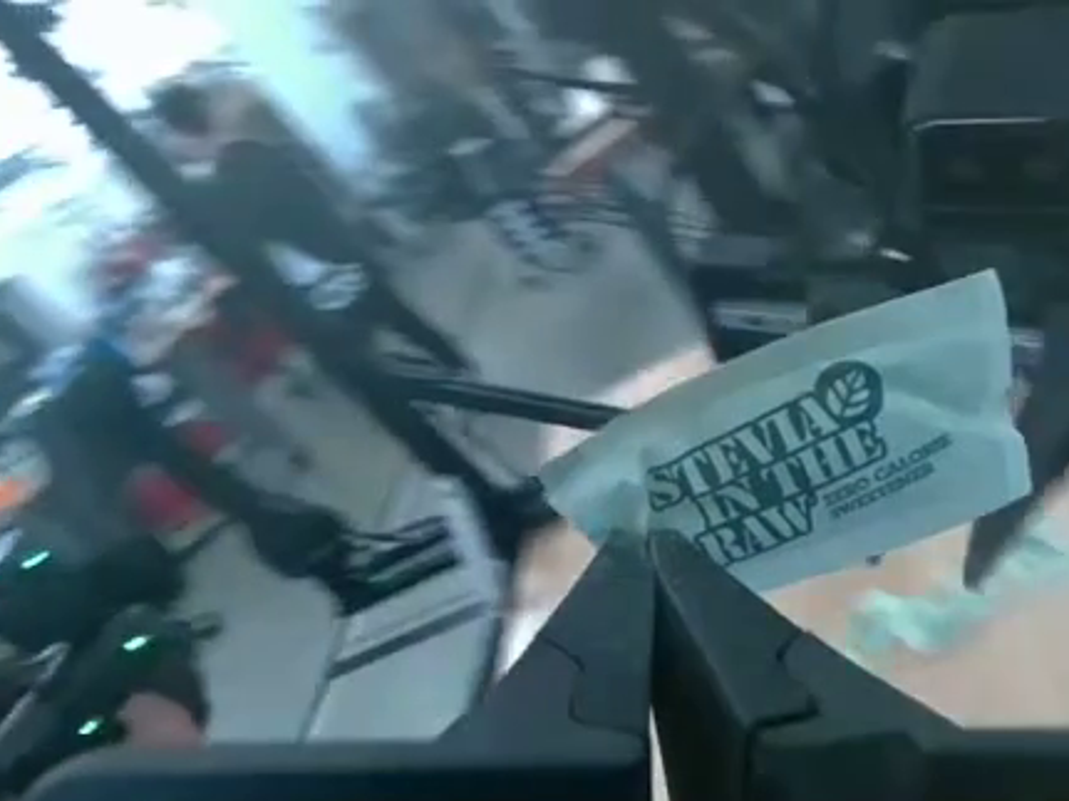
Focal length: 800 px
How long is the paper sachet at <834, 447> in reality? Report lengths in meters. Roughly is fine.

Probably 0.06 m.

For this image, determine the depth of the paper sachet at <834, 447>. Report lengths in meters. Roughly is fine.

Maybe 0.11 m.

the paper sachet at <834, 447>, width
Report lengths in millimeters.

Just about 32 mm.

